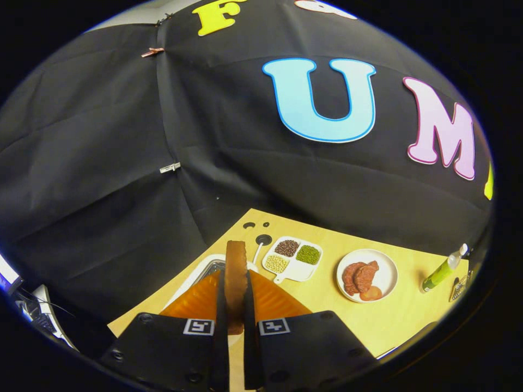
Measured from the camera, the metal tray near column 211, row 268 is 30 centimeters away.
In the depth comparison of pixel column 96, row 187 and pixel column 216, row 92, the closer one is pixel column 96, row 187.
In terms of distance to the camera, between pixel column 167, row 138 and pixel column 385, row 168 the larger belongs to pixel column 167, row 138.
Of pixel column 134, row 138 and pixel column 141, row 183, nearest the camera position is pixel column 134, row 138.
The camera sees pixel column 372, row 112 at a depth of 36 centimeters.
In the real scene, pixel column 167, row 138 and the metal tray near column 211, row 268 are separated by 63 centimeters, point to point.
